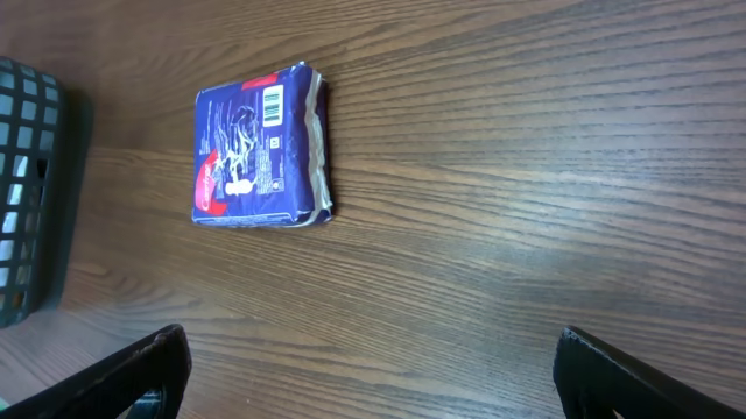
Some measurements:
**If each half of the frame held a separate inventory, which half's inventory, right or left, would be missing the purple packet at (x=260, y=116)? Format: JSON**
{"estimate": "right"}

**When listing objects in order starting from the image's right edge, does the purple packet at (x=260, y=116) come before or after the gripper? Format: JSON**
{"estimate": "after"}

